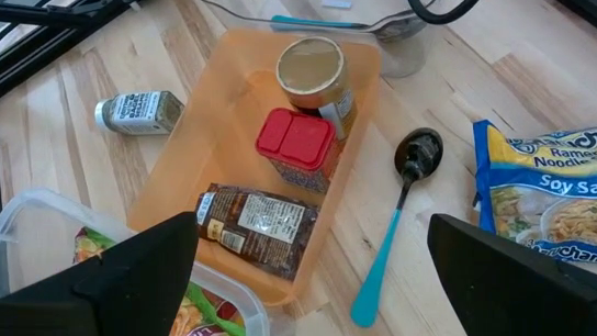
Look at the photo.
The camera is separated from the orange tray at (x=204, y=155) by 16.6 inches.
Between pixel (x=462, y=232) and pixel (x=369, y=266), the one more in the foreground is pixel (x=462, y=232).
Depth-wise, of pixel (x=133, y=191) and pixel (x=410, y=169), the nearer is pixel (x=410, y=169).
From the orange tray at (x=204, y=155) to pixel (x=369, y=266) it is 8.8 inches.
The nearer to the camera, of pixel (x=313, y=258) and pixel (x=227, y=221), is pixel (x=313, y=258).
Measured from the camera, pixel (x=335, y=247) is 13.9 inches away.
